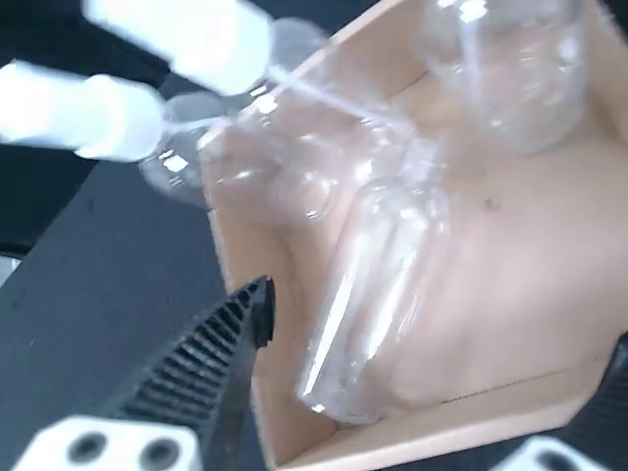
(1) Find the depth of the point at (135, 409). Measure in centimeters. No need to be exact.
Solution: Its depth is about 8 centimeters.
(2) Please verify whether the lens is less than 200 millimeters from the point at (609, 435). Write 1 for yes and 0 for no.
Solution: 1
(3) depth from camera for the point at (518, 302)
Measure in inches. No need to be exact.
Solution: That's 7 inches.
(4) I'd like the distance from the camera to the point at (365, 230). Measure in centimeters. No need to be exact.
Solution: It's roughly 21 centimeters from the lens.
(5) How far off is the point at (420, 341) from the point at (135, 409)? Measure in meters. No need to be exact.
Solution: Somewhere around 0.14 meters.
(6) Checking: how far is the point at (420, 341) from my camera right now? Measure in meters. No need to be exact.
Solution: The camera is 0.20 meters from the point at (420, 341).
